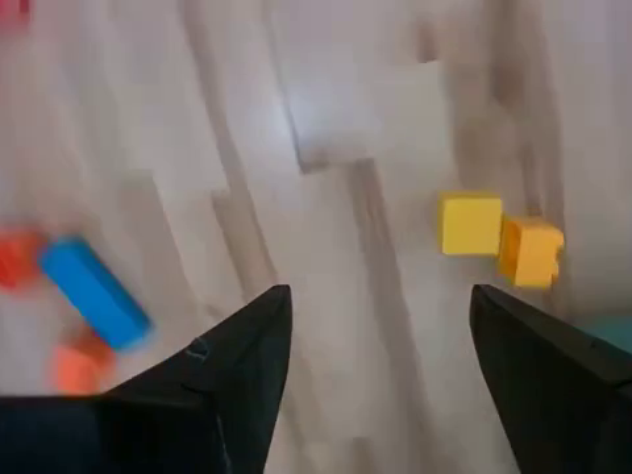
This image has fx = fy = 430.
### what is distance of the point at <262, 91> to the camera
about 9.5 inches

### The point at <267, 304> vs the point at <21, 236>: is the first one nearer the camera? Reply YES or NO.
YES

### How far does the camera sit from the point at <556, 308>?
about 9.9 inches

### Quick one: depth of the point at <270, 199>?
about 10.2 inches

